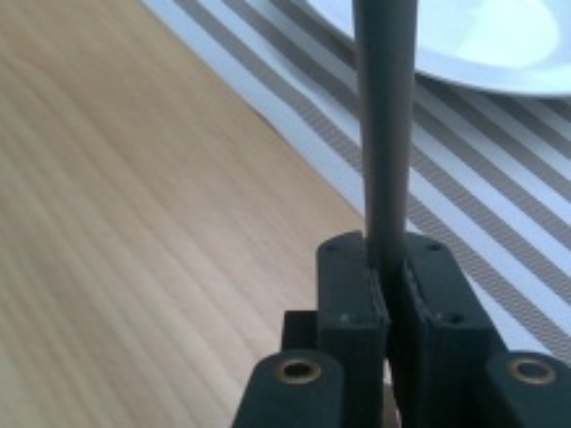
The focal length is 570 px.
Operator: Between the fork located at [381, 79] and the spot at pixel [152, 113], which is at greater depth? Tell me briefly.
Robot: Looks like the spot at pixel [152, 113].
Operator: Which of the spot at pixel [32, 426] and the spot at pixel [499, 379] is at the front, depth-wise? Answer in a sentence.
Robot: The closer one is the spot at pixel [499, 379].
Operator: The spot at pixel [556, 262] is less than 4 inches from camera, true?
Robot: nope
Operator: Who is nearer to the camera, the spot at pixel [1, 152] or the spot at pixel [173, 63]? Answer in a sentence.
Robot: The closer one is the spot at pixel [1, 152].
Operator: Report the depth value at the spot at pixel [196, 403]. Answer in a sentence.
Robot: Its depth is about 7.3 inches.
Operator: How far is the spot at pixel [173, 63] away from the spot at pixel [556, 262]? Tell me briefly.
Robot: Roughly 8.0 inches.
